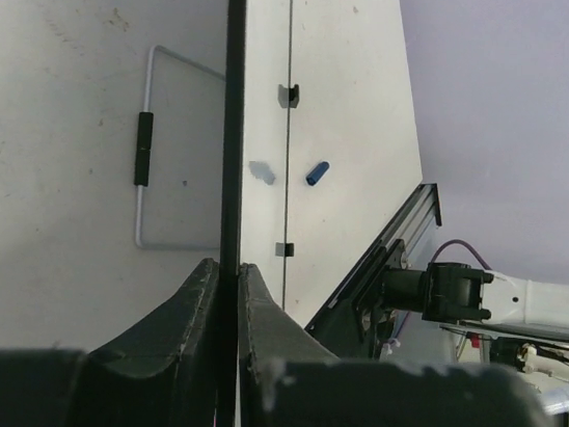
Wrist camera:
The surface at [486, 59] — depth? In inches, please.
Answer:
30.6
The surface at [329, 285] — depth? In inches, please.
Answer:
22.4
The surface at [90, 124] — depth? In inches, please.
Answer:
11.3
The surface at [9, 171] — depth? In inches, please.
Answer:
9.6
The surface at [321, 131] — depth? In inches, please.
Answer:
21.3
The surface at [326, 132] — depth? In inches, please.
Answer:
21.9
